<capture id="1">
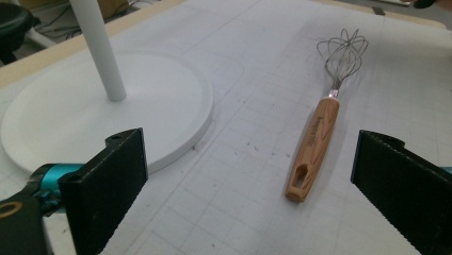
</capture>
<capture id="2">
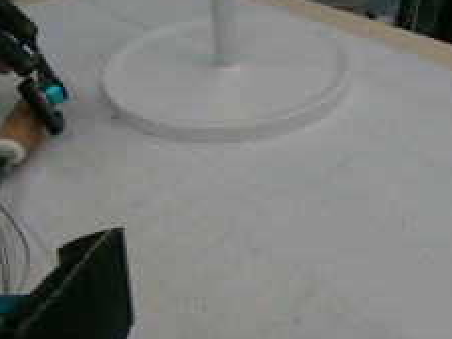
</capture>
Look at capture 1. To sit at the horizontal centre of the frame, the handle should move left.
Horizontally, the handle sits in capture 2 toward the left.
